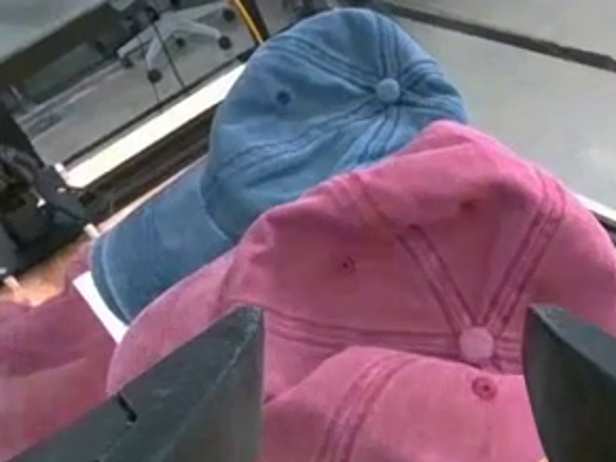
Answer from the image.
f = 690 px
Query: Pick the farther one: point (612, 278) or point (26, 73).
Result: point (26, 73)
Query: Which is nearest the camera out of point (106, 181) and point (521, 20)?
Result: point (106, 181)
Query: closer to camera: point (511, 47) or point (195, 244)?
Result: point (195, 244)
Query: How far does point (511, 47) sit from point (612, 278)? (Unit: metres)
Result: 2.477 meters
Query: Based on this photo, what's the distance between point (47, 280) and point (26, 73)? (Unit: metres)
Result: 0.461 meters
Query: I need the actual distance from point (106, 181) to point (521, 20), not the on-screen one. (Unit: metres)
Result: 2.245 meters
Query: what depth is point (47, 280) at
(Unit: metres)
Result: 0.800 meters
